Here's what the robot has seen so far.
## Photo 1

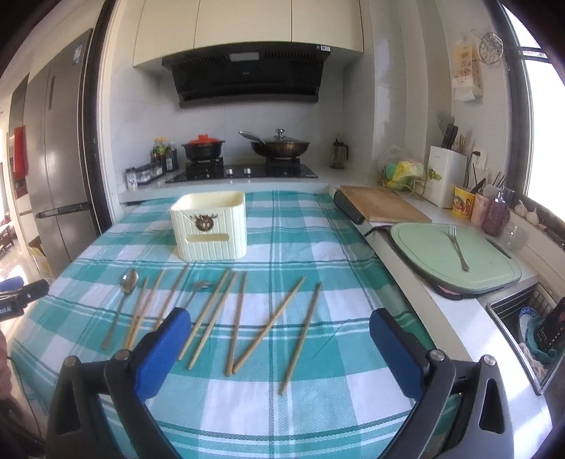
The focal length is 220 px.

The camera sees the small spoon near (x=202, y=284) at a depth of 0.38 m.
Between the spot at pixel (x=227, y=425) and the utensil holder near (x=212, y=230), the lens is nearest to the spot at pixel (x=227, y=425).
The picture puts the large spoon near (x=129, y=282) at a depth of 0.37 m.
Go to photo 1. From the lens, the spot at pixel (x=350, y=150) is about 1.16 m away.
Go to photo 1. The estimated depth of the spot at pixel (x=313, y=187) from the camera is 0.90 m.
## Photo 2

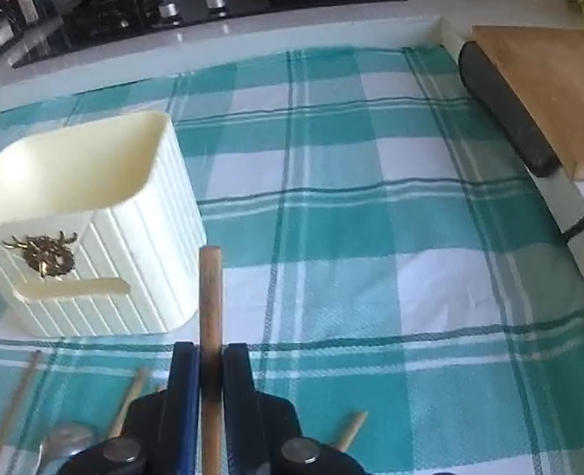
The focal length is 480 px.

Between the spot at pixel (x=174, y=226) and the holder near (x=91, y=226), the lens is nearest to the holder near (x=91, y=226).
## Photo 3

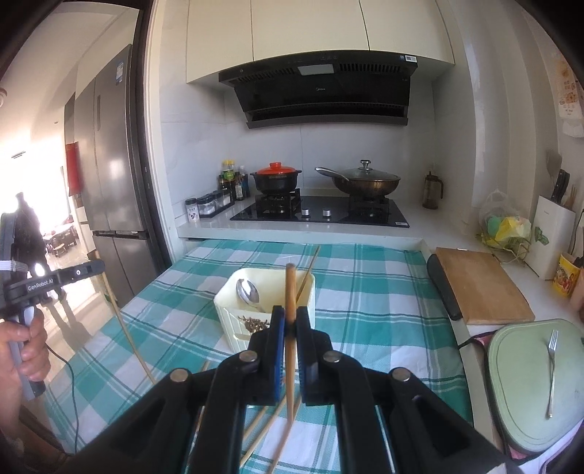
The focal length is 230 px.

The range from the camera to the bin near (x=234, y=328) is 0.36 m.
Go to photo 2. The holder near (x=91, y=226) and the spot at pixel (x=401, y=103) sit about 0.42 m from each other.
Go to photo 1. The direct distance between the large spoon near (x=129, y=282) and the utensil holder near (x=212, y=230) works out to 0.21 m.
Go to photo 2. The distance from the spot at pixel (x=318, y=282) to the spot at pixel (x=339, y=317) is 0.04 m.
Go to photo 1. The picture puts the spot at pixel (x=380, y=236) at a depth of 0.46 m.
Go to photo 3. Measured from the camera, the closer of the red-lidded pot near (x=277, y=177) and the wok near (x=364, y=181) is the wok.
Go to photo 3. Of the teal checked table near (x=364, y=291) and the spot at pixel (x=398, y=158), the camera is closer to the teal checked table near (x=364, y=291).
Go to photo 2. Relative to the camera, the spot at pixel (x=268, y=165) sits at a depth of 0.50 m.
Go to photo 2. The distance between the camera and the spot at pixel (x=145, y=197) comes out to 0.28 m.
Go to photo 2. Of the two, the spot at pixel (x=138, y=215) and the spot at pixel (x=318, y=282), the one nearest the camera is the spot at pixel (x=138, y=215).
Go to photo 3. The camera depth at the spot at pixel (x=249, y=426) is 0.26 m.
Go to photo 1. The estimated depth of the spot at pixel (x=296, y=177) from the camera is 0.98 m.
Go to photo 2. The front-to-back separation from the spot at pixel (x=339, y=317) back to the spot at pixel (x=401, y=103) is 0.22 m.
